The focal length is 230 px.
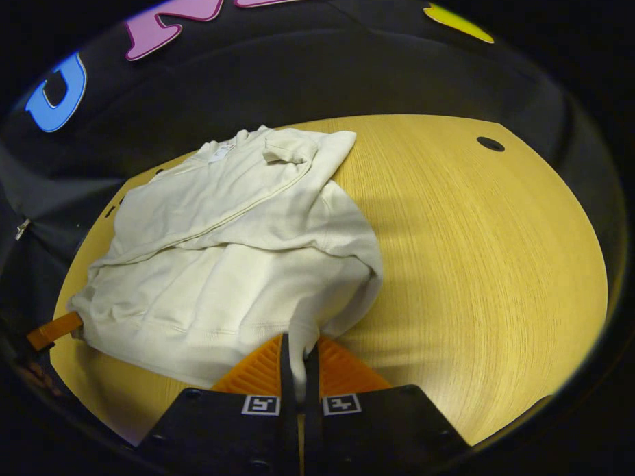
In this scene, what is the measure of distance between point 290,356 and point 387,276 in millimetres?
114

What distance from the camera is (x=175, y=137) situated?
1.289 ft

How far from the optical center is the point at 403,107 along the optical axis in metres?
0.36

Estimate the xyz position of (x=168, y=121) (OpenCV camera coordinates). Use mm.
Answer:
(-322, -302, 341)

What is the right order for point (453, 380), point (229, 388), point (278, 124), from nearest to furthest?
point (229, 388) < point (453, 380) < point (278, 124)

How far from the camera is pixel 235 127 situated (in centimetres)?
40.8

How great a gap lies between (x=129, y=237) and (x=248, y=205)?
0.23m

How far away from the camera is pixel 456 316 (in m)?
0.14

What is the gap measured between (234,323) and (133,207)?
13.27 inches

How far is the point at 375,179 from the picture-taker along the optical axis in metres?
0.26

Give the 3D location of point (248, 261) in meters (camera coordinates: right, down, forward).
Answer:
(-0.066, 0.025, 0.202)

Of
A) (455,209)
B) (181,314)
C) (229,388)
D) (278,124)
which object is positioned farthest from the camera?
(278,124)

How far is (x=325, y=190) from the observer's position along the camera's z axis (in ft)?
0.81

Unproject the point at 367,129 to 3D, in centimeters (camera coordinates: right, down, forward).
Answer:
(9.6, -22.4, 35.2)

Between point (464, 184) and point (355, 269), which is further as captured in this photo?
point (464, 184)

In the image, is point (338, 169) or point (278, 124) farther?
point (278, 124)

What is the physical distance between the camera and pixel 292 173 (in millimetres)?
260

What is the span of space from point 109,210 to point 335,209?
24.36 inches

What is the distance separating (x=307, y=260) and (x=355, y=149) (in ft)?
0.75

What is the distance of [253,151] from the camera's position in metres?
0.35

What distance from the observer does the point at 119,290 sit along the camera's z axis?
20.9 centimetres

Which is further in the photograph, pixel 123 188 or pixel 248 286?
pixel 123 188

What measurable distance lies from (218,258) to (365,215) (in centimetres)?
16.3
